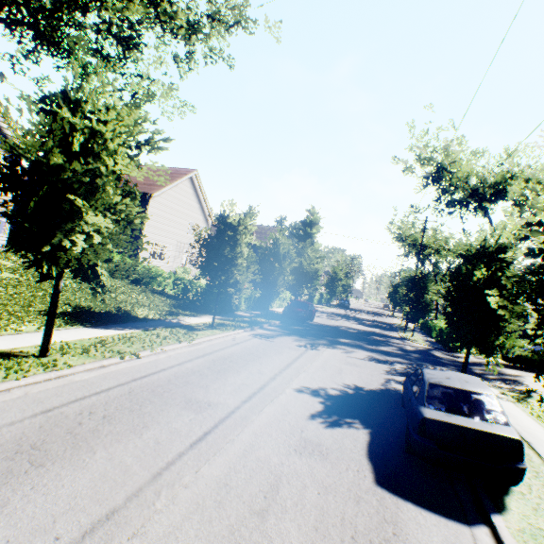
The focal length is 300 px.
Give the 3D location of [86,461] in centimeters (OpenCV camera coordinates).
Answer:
(-271, 278, 445)

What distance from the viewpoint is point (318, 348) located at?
15500mm

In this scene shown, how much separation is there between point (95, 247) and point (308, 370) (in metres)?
7.93

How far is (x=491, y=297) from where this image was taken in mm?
4908

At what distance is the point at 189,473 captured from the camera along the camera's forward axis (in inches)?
179

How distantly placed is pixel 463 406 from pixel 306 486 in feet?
11.7

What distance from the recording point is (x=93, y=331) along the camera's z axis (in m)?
10.9

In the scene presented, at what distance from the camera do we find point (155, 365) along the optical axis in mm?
8917

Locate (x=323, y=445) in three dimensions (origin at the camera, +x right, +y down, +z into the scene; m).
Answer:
(1.05, 3.54, 6.02)

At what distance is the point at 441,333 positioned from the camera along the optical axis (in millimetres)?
25812

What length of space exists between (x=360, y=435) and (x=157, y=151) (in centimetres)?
869

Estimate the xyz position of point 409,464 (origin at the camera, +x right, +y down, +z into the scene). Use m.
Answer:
(2.77, 3.88, 5.89)

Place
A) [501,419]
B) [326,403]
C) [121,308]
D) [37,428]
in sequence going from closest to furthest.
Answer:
[37,428] < [501,419] < [326,403] < [121,308]

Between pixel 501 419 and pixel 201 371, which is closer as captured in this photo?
pixel 501 419

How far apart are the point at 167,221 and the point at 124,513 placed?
29.2m

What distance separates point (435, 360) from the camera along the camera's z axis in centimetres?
1789

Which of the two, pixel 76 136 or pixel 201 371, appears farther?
pixel 201 371

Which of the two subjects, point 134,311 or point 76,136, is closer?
point 76,136

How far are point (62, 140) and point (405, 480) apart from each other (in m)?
10.4

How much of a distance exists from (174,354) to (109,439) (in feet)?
17.0

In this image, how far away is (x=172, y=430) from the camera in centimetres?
564

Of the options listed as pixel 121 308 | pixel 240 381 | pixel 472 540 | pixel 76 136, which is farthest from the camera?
pixel 121 308

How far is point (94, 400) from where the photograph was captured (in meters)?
6.25
